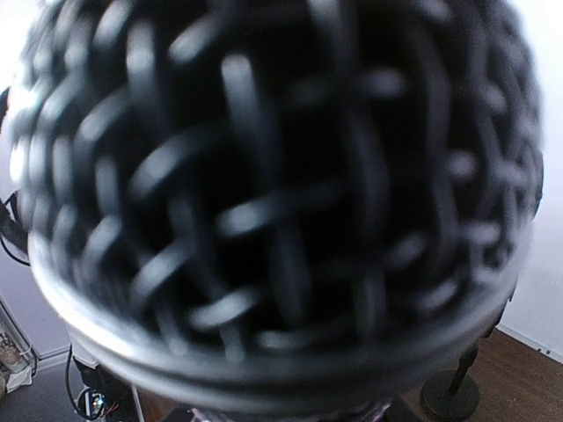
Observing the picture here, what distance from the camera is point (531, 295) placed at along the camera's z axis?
1.498 feet

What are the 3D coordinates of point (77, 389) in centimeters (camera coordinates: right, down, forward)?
(-46.7, 40.6, 47.0)

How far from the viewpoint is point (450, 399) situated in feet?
1.25

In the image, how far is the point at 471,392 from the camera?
0.38 m

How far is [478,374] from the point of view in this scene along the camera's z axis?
0.42m

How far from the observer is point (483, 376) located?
41.8 cm

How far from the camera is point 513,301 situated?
1.640 feet

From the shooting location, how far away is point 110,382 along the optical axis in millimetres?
448

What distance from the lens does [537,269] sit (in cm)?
44.0

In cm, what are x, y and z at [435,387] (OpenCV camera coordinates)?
(26.3, 31.4, 41.6)

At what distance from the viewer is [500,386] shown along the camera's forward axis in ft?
1.26
